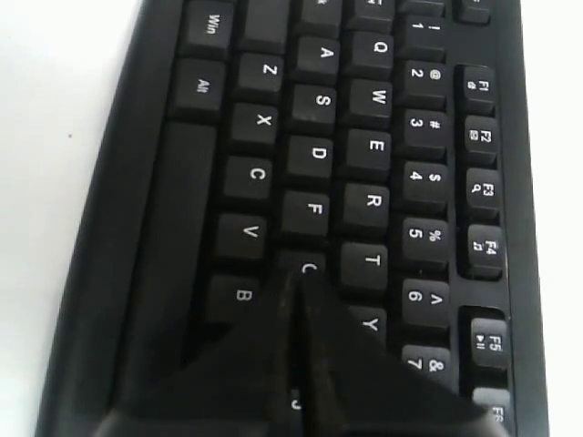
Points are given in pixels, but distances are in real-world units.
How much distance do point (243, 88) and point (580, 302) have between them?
138mm

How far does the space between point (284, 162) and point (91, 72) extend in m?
0.08

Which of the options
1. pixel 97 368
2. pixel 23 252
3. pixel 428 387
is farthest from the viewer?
pixel 23 252

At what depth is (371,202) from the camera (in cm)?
14.1

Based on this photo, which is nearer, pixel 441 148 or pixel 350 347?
pixel 350 347

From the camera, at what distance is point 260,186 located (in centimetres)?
14.0

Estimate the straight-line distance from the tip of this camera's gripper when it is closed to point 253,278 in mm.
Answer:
20

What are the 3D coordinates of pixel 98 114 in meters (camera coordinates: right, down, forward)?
(-0.069, -0.031, 0.162)

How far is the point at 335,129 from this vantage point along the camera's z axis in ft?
0.49

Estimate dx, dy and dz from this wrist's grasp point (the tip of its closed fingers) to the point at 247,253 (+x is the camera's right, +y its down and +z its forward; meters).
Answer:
(-0.014, -0.018, 0.013)

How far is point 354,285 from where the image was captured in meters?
0.13

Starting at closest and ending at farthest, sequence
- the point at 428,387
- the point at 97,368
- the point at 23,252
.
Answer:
the point at 428,387 < the point at 97,368 < the point at 23,252

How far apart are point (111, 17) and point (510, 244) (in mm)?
164

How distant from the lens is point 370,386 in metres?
0.06

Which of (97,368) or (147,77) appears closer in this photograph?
(97,368)

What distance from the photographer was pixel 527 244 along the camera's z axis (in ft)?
0.48

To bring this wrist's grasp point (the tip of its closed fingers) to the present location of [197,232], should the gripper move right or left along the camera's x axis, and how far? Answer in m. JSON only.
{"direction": "left", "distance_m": 0.030}

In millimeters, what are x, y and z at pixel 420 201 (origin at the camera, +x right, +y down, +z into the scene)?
(41, 1, 143)

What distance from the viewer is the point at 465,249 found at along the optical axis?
139 millimetres

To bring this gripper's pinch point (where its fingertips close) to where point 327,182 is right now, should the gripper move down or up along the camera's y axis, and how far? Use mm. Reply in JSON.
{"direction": "up", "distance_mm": 39}

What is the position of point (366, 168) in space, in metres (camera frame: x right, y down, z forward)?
(0.024, -0.010, 0.144)

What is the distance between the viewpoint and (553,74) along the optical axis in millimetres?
184

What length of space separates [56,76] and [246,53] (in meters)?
0.07

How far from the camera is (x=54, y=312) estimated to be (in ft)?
0.47

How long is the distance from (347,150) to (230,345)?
8.5 cm

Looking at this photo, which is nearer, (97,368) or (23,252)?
(97,368)

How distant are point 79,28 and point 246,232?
4.14 inches
